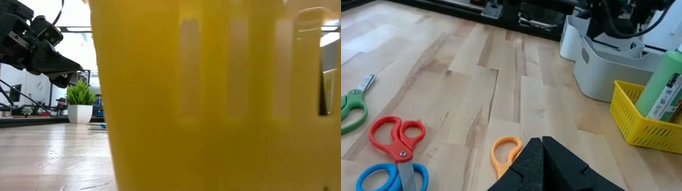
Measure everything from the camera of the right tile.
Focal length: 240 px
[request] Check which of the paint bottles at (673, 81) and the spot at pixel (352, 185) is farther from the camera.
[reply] The paint bottles at (673, 81) is more distant.
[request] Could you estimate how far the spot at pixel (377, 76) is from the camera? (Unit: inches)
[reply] Around 14.0in.
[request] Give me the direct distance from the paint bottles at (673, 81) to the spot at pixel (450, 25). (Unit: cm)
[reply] About 52.1cm apart.
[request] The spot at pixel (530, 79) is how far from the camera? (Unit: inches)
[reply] Its depth is about 17.9in.
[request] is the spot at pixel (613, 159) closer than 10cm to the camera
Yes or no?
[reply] no
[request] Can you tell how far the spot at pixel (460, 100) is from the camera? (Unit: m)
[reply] The camera is 0.347m from the spot at pixel (460, 100).
